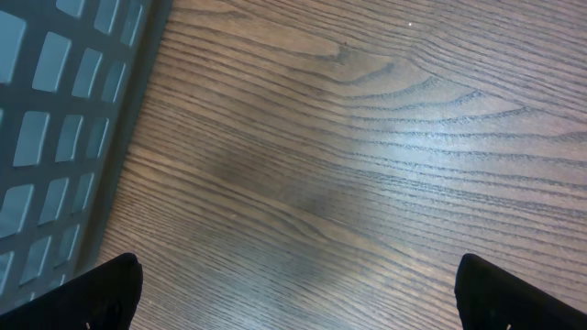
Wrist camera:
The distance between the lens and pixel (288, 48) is 0.218 metres.
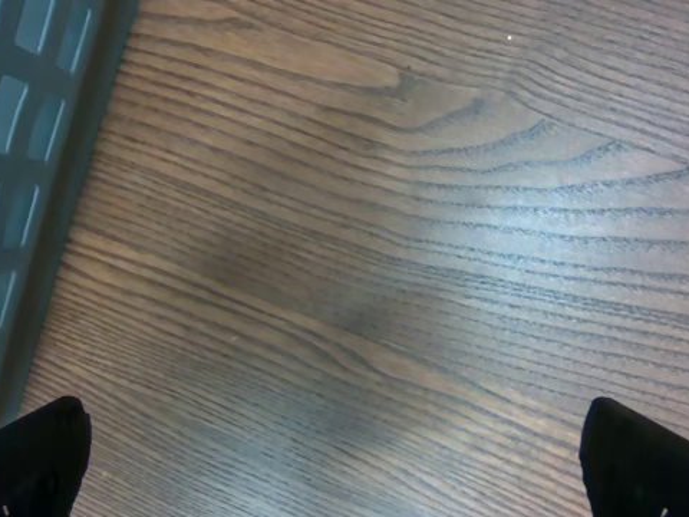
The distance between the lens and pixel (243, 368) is 0.227 metres.
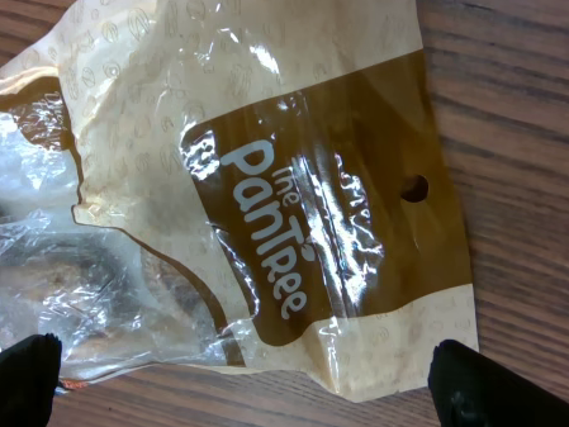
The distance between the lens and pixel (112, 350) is 0.139 metres.
